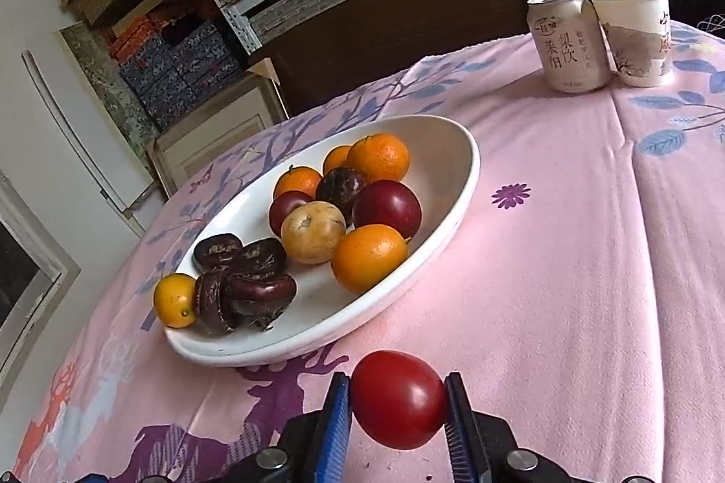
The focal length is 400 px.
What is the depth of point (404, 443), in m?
0.112
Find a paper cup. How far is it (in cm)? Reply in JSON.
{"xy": [635, 13], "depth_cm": 21.5}
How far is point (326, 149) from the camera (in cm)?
36.6
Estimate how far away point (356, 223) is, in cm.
23.6
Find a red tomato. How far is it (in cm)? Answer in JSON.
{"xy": [397, 396], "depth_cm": 10.9}
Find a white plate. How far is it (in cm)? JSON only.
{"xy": [311, 308], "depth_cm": 23.8}
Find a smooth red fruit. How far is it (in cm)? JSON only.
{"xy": [390, 203], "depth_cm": 22.3}
